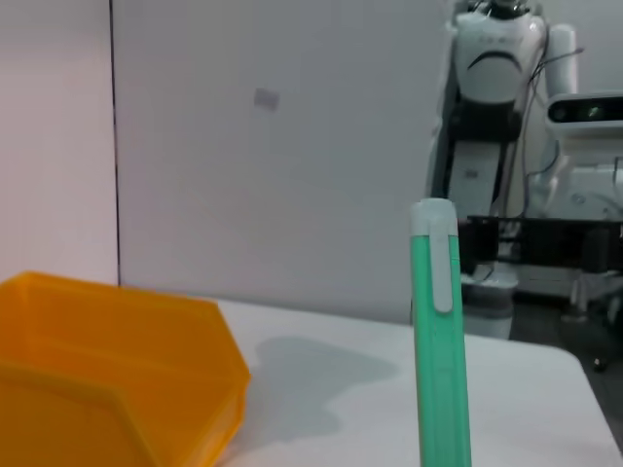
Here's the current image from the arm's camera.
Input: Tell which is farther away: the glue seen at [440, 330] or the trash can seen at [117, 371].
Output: the trash can
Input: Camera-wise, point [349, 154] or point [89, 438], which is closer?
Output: point [89, 438]
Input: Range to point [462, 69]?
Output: 2.187 meters
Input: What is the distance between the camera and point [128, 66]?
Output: 0.743 meters
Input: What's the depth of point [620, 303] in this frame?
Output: 2.625 meters
